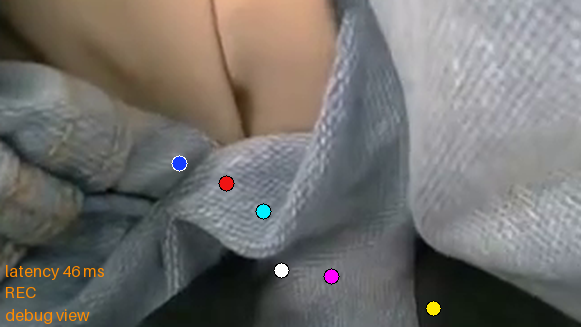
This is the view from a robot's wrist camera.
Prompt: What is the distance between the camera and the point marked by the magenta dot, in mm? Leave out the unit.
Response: 104

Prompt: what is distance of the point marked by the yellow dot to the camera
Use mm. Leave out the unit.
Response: 95

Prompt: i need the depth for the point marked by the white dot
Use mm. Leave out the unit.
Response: 104

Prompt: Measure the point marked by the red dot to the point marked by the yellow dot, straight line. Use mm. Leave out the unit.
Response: 40

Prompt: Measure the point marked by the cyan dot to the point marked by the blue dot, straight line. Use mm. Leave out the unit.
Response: 16

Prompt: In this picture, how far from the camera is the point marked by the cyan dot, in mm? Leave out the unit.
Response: 94

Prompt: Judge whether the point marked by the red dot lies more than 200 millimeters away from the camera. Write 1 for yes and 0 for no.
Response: 0

